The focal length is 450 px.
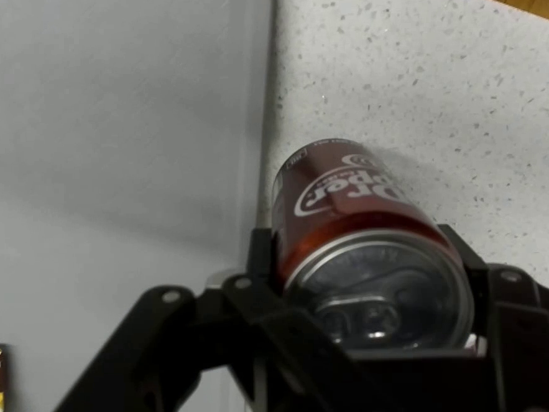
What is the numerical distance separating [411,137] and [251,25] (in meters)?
0.103

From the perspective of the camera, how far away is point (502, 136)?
245 millimetres

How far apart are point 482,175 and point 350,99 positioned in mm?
88

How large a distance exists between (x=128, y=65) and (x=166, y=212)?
0.085 meters

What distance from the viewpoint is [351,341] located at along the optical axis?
139mm

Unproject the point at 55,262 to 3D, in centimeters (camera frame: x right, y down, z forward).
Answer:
(-13.8, 3.6, 28.5)

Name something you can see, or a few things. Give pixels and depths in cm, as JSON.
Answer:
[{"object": "dark red can", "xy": [344, 190], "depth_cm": 14.8}]

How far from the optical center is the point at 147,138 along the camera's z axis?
246mm

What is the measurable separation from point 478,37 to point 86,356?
1.039 feet

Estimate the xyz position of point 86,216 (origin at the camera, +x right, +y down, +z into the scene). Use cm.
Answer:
(-11.2, 0.7, 26.9)

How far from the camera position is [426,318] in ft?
0.448

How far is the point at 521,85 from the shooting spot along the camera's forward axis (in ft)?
0.762

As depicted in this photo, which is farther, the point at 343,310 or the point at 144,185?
the point at 144,185

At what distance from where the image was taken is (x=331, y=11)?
0.712 feet

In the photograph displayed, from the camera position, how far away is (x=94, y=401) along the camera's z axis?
8.1 cm

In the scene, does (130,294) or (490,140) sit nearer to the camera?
(490,140)

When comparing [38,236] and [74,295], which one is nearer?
[38,236]

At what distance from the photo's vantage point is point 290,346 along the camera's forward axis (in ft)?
0.289
